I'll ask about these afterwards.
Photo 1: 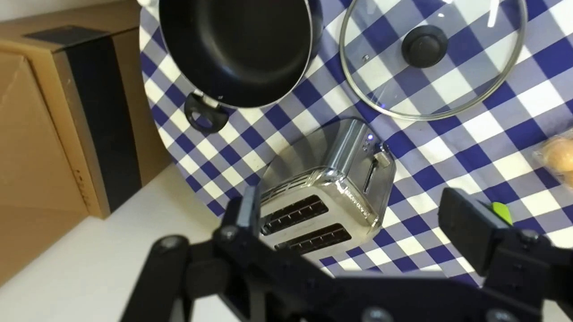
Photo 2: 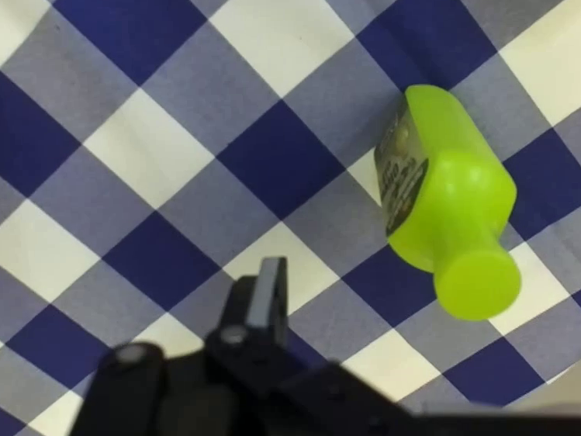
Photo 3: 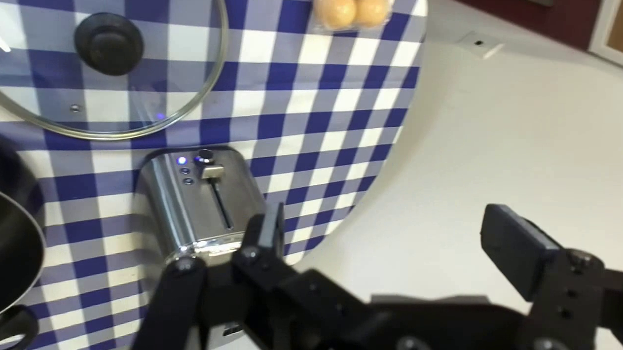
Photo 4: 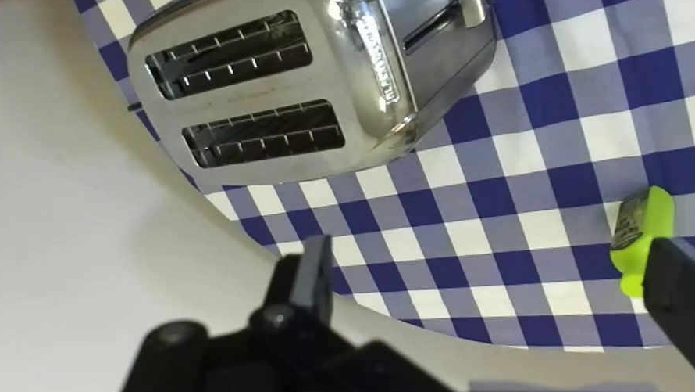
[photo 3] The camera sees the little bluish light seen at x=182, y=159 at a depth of 47.8 centimetres.
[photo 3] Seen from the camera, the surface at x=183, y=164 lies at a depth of 47.4 centimetres.
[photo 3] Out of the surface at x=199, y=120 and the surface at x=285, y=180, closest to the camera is the surface at x=199, y=120.
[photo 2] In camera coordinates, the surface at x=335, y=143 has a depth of 25.7 centimetres.
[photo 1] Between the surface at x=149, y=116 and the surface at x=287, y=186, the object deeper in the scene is the surface at x=149, y=116.
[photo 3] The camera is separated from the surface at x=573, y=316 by 8.4 centimetres.
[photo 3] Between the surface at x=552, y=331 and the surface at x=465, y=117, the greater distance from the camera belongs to the surface at x=465, y=117.
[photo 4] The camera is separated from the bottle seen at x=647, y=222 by 44.7 centimetres.
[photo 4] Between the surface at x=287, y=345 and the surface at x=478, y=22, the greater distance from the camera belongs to the surface at x=478, y=22.
